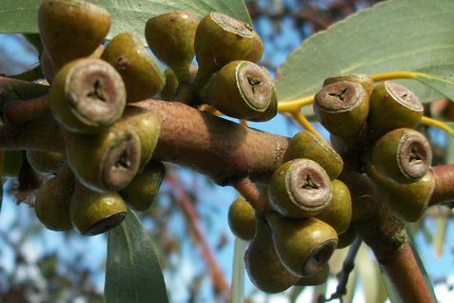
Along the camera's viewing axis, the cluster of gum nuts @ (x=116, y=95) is 16.8 cm out.
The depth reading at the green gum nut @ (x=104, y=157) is 16.9 cm.
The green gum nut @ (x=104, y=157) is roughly 1.0 cm across.
